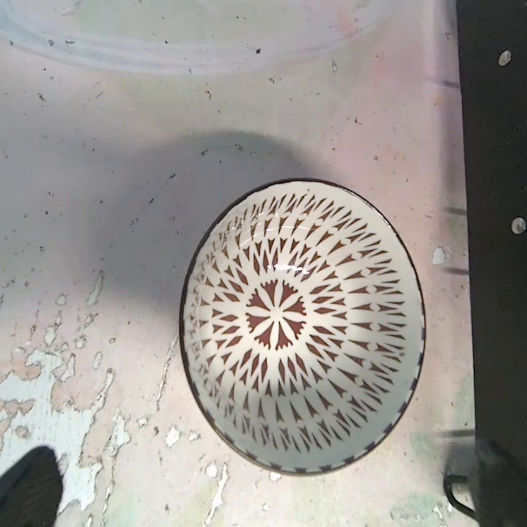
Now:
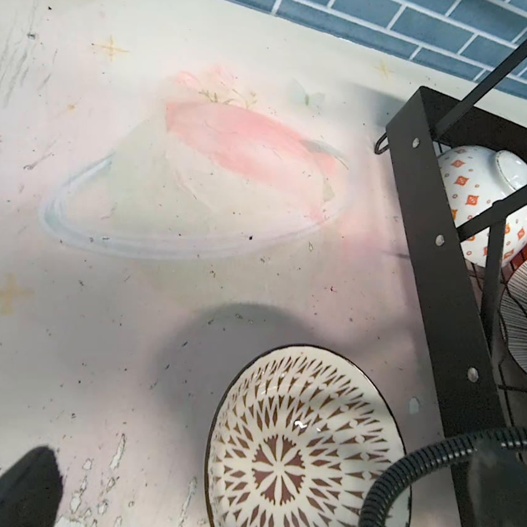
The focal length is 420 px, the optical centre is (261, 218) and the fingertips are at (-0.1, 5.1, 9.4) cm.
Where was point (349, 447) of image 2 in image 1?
[358, 297]
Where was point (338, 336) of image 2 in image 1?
[358, 175]
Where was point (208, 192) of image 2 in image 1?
out of view
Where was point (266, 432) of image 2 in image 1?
[264, 276]
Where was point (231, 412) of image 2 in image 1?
[220, 253]
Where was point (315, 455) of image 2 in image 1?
[319, 302]
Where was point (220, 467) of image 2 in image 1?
[208, 311]
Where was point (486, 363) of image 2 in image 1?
out of view
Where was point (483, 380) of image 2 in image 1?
out of view
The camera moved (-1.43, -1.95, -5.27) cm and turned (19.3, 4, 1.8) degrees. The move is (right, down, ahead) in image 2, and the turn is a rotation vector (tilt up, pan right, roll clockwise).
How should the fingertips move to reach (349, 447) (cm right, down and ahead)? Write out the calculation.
Match in image 1: (358, 297)
Lens distortion: small
Without the rotation = (358, 297) rotated by (-19.3, -4, -1.8) degrees = (343, 454)
Disparity in y = 454 - 447 = 7 px, too small to triangulate
Estimated depth ≈ 25.1 cm
Right of the camera ≈ 5.3 cm
Down from the camera ≈ 12.7 cm
From the fingertips = (right, down, depth) - fingertips = (5.3, 12.7, 25.1) - (-0.1, 5.1, 9.4) = (5.4, 7.6, 15.7) cm
Between the fingers? no
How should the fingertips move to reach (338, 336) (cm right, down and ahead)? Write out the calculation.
Match in image 1: (358, 175)
Lens distortion: small, but non-square pixels can throw off triangulation
Estimated depth ≈ 32.0 cm
Right of the camera ≈ 5.9 cm
Down from the camera ≈ 8.3 cm
From the fingertips = (right, down, depth) - fingertips = (5.9, 8.3, 32.0) - (-0.1, 5.1, 9.4) = (6.0, 3.2, 22.6) cm
Between the fingers? no
